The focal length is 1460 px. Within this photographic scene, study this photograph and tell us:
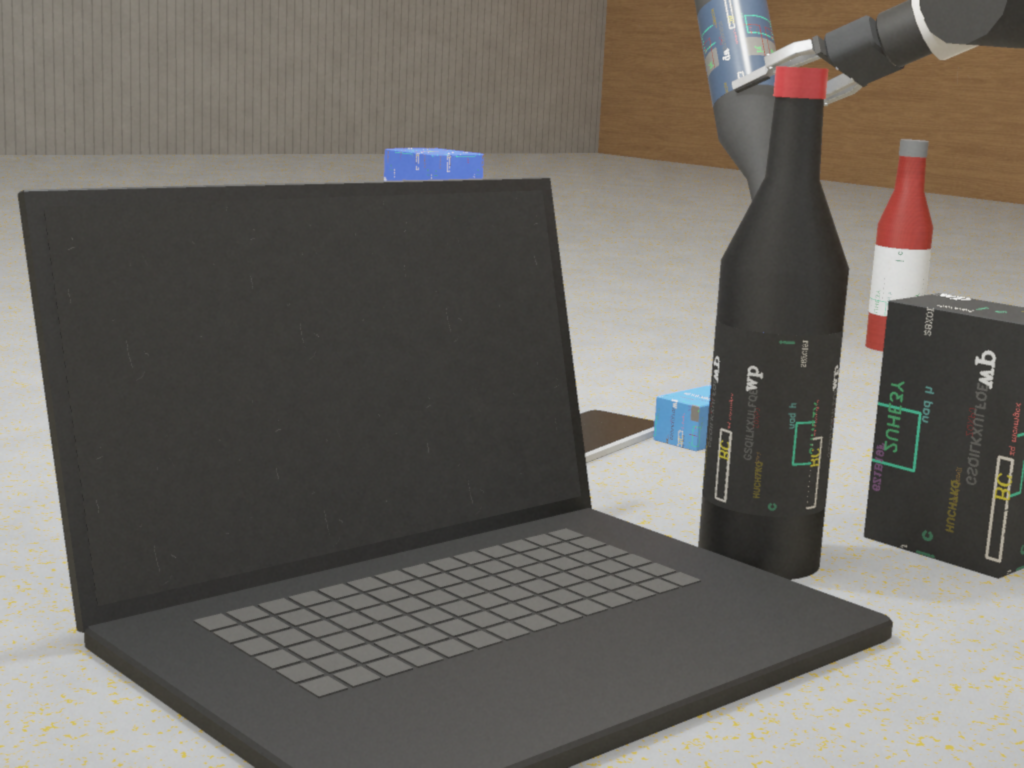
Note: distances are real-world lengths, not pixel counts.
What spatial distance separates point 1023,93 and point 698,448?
9.221 ft

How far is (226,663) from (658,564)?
277 millimetres

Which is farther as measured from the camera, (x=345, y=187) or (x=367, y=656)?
(x=345, y=187)

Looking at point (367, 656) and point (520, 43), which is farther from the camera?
point (520, 43)

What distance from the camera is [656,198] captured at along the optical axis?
10.906ft

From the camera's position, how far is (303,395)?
0.821 meters

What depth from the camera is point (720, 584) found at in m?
0.832

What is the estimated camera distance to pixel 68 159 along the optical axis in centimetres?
359.1

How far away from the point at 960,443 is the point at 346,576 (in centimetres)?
38.8

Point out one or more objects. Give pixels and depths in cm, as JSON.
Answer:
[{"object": "bottle", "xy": [730, 60], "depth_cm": 153.4}]

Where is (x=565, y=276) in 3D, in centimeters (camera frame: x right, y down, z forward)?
(7.6, -15.2, 206.3)

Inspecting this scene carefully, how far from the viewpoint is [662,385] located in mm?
1395

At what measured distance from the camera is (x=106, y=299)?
0.746 meters

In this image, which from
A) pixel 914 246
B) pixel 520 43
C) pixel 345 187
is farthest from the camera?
pixel 520 43

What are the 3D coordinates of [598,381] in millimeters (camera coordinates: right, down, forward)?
(83, -2, 1398)

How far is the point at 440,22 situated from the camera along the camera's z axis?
4.357 meters

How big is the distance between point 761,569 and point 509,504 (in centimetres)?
16.0

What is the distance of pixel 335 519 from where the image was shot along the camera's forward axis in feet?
2.721
